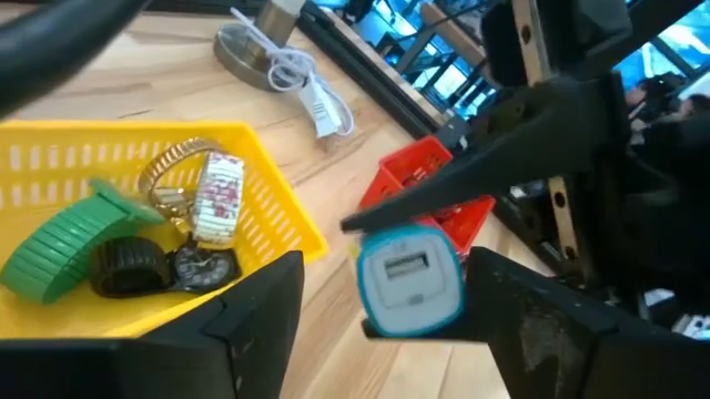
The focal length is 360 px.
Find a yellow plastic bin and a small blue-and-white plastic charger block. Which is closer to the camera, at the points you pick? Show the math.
Yellow plastic bin: at (272, 200), depth ~ 24.0 cm
Small blue-and-white plastic charger block: at (409, 280), depth ~ 11.3 cm
Compare the depths: 11.3 < 24.0
Closer to the camera: small blue-and-white plastic charger block
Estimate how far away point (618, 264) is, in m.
0.121
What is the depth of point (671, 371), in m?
0.046
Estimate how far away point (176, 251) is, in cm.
21.2
